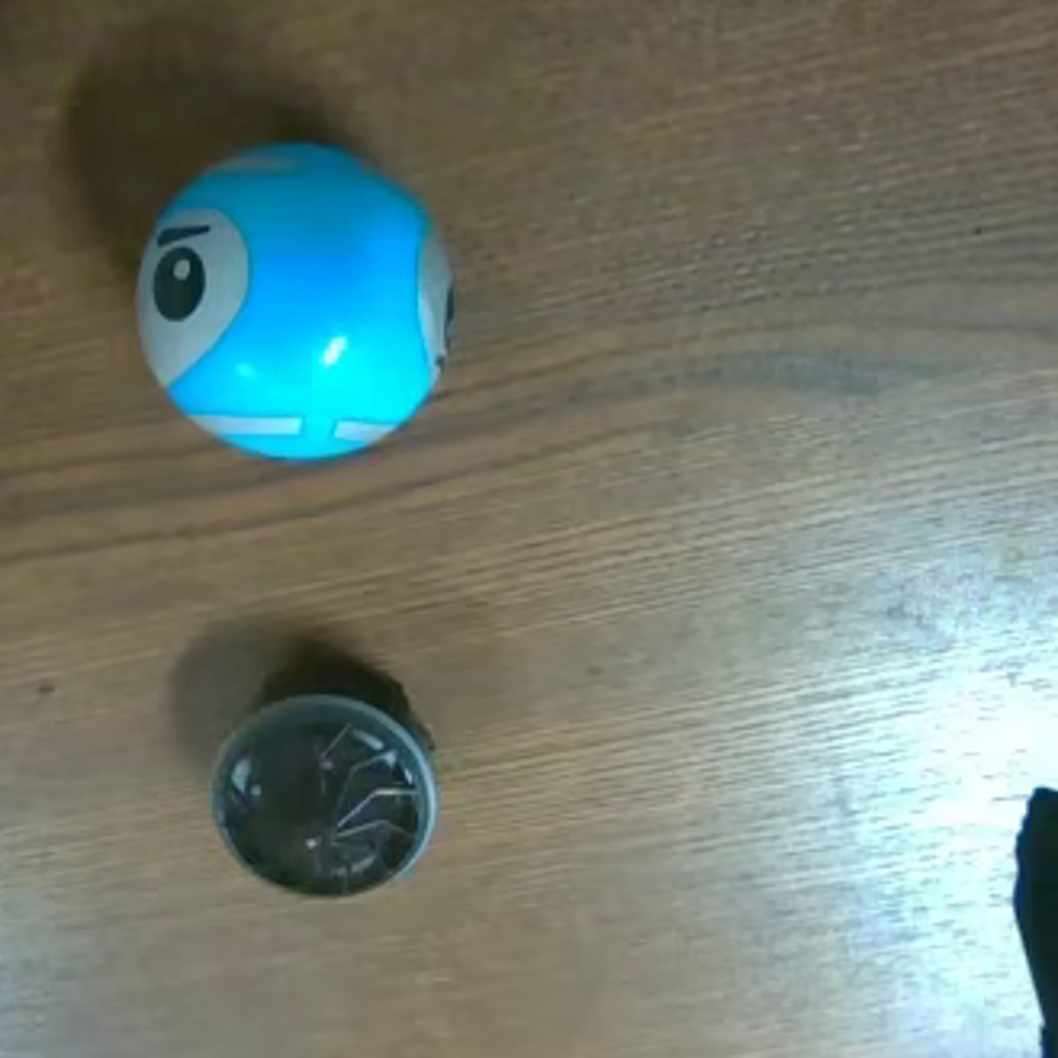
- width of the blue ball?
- To fit around the blue ball, the fingers should spread 5.6 centimeters.
